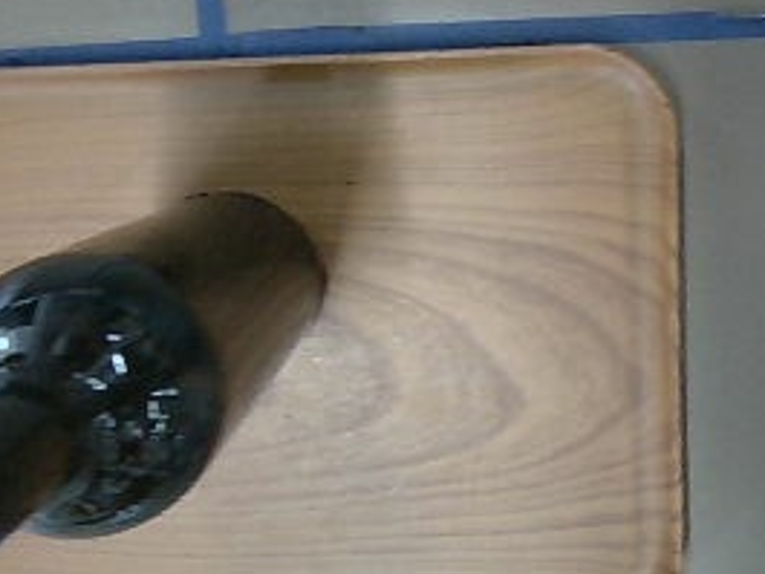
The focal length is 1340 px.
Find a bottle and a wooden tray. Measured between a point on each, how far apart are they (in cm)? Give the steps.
Bottle: at (105, 364), depth ≈ 32.2 cm
Wooden tray: at (457, 471), depth ≈ 50.1 cm
Gap in the image plane ≈ 9.2 cm
Depth gap = 50.1 - 32.2 = 17.9 cm
Distance = sqrt(gap in the image plane^2 + depth gap^2) = sqrt(9.2^2 + 17.9^2) = 20.1 cm
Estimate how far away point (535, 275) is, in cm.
48.5
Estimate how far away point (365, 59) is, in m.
0.465
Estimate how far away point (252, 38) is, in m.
0.473
